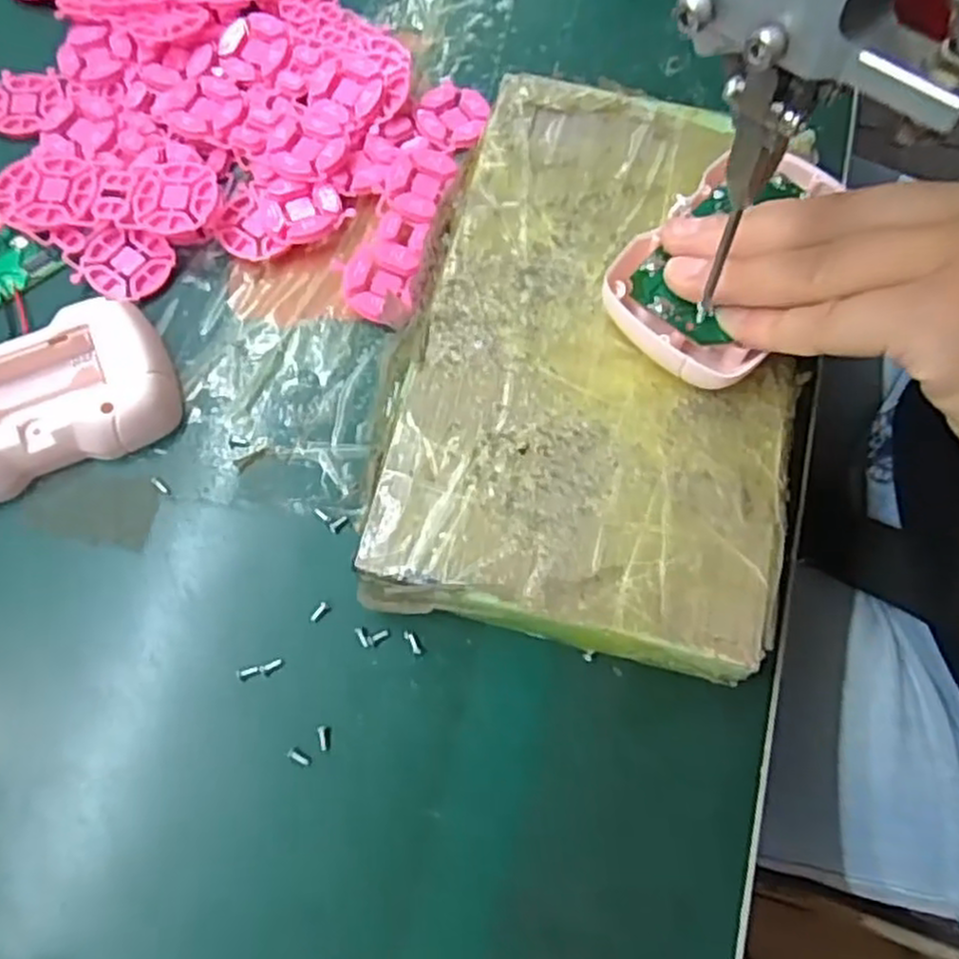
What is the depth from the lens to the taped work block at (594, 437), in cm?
25.7
